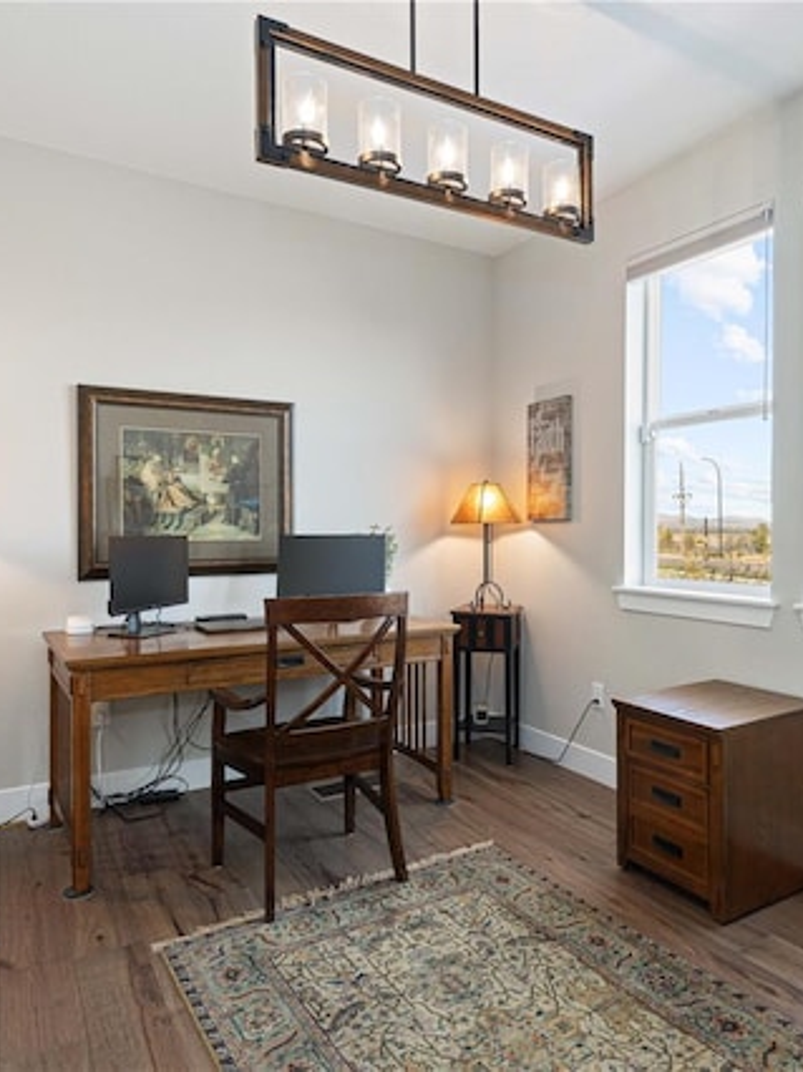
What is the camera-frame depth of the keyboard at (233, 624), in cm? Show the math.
Opposite edges: (194, 626), (264, 621)
Real size across the view ≈ 31.2 cm
Size in pixels = √((264 - 194)² + (626 - 621)²) = 70 px
Focal length ≈ 760 px
Depth = focal length × real size / size in pixels = 760 × 31.2 / 70 = 338.7 cm
